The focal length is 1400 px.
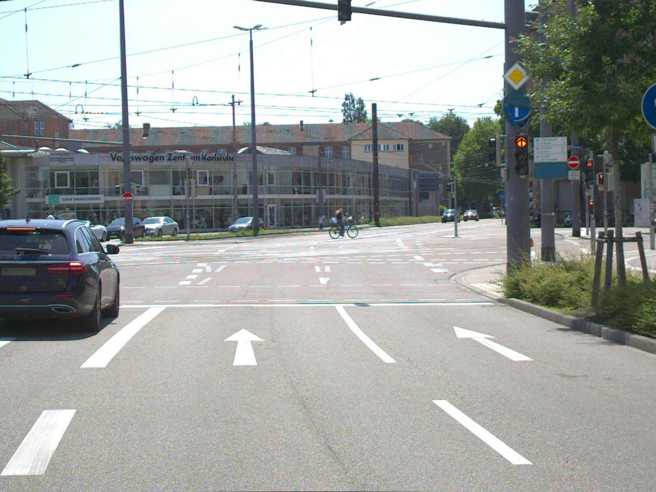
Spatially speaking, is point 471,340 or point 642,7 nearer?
point 471,340

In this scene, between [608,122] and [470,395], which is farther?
[608,122]

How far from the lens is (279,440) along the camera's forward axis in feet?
32.0

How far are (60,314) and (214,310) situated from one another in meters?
5.79

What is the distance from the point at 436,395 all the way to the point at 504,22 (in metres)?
17.9

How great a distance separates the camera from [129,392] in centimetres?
1213

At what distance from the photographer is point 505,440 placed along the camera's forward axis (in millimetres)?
9784

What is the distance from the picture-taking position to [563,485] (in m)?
8.05

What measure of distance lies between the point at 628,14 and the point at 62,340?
916 cm

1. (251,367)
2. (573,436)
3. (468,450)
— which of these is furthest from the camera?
(251,367)

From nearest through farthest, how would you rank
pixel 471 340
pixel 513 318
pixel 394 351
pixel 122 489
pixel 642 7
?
pixel 122 489 → pixel 394 351 → pixel 471 340 → pixel 642 7 → pixel 513 318

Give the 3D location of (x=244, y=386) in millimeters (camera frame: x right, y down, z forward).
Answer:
(-750, 1262, 12659)

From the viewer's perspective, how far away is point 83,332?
60.9ft

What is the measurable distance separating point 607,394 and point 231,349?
5.46m

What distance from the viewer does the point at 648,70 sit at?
65.4 feet

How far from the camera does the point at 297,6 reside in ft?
91.7

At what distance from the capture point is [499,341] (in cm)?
1764

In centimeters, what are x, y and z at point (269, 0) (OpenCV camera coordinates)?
(-117, -484, 2783)

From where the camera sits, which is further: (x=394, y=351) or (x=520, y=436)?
(x=394, y=351)

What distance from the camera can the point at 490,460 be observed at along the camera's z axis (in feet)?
29.5

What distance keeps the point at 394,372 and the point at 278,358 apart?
6.04 ft

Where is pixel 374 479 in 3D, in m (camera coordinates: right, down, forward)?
(0.27, 1.37, 8.29)

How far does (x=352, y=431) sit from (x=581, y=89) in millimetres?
11638
